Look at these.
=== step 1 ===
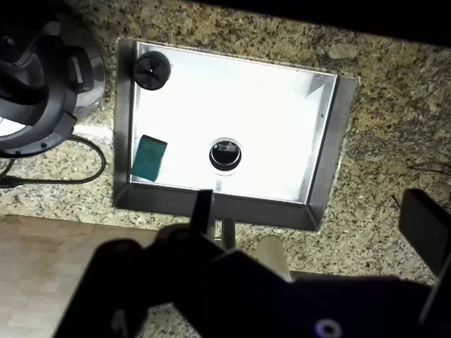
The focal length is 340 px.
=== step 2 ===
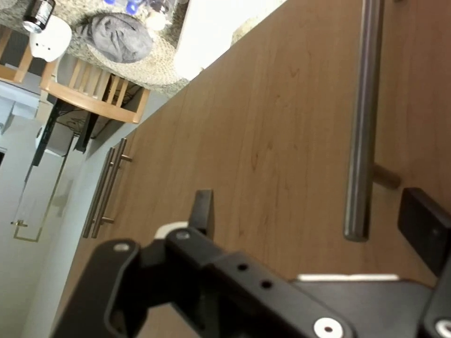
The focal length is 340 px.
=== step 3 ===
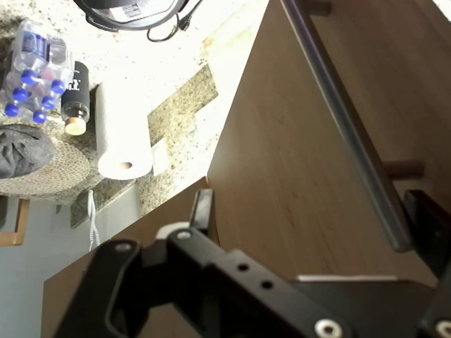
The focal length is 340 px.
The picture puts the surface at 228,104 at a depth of 95 centimetres.
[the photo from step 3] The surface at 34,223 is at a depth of 175 centimetres.
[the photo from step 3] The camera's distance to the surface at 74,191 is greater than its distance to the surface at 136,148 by 40 centimetres.
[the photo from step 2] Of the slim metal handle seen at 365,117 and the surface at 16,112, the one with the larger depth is the surface at 16,112.
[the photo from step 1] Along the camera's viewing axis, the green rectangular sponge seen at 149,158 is 96 centimetres out.
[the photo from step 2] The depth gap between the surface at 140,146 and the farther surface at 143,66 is 73 centimetres.
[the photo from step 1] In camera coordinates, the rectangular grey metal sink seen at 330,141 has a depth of 87 centimetres.
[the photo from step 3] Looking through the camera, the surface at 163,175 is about 114 centimetres away.
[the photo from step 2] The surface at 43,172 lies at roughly 387 centimetres from the camera.
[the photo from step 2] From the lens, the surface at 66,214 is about 385 centimetres away.
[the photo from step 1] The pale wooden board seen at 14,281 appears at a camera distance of 68 centimetres.
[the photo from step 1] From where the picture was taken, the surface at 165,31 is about 71 centimetres away.
